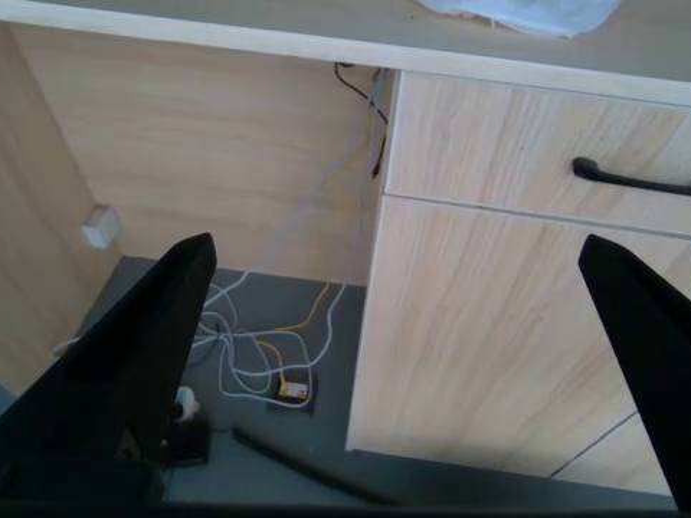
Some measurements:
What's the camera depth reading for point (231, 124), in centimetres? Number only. 102.1
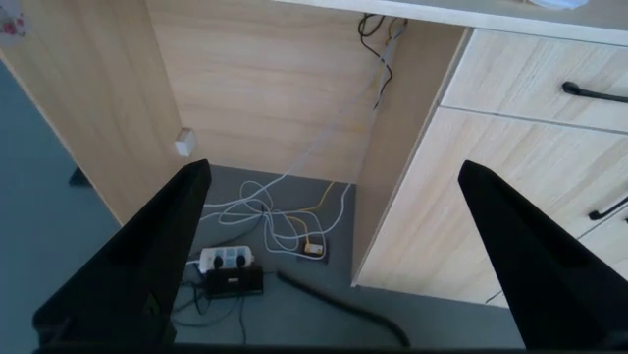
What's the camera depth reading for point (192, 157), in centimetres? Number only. 140.9
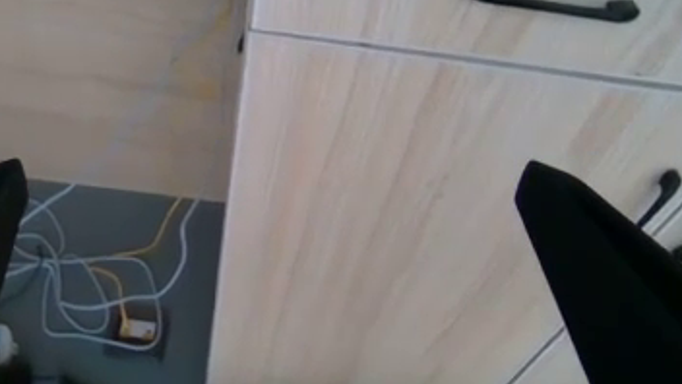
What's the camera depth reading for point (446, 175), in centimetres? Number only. 68.0
